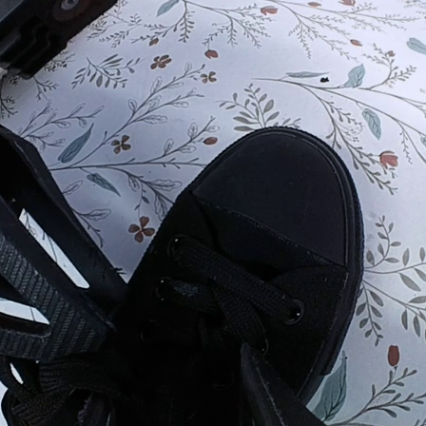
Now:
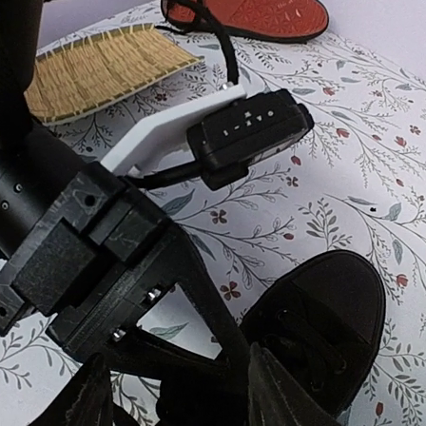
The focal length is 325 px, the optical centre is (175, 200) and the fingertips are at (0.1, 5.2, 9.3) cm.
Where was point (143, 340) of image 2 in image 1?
out of view
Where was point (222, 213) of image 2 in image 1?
[124, 139]
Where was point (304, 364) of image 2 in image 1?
[219, 319]
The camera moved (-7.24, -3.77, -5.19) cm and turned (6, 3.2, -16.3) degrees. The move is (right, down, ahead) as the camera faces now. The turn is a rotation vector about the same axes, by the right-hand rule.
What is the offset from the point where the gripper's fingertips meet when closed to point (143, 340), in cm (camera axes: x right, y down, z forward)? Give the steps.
Match in image 1: out of view, so can't triangulate
Depth: about 12.7 cm
Right of the camera: about -1.4 cm
Down from the camera: about 5.9 cm
From the fingertips = (right, down, depth) - fingertips = (-1.4, 5.9, 12.7) - (0.1, 5.2, 9.3) = (-1.5, 0.7, 3.4) cm
Between the fingers? no
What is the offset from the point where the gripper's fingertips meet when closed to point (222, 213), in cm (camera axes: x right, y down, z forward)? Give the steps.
Match in image 1: (124, 139)
Lens distortion: small
Corrected for the turn = (124, 139) rotated by (-6, -3.2, 16.3) degrees = (121, 159)
Shift in x = 121 - 222 = -101 px
Pixels from centre = 121 - 175 = -54 px
Depth = (focal length * move right - pixels from centre * move ahead) / shift = (325 * (-7.24) - (-54) * (-5.19)) / (-101) = (-2353 - 280.26) / (-101) = -2633.26 / (-101) = 26.1 cm
Right of the camera = (x - centre x) * depth / focal length = (222 - 175) * 26.1 / 325 = 3.8 cm
Down from the camera = (y - centre y) * depth / focal length = (213 - 200) * 26.1 / 325 = 1.0 cm
From the fingertips = (right, down, depth) - fingertips = (3.8, 1.0, 26.1) - (0.1, 5.2, 9.3) = (3.7, -4.2, 16.8) cm
Between the fingers? no
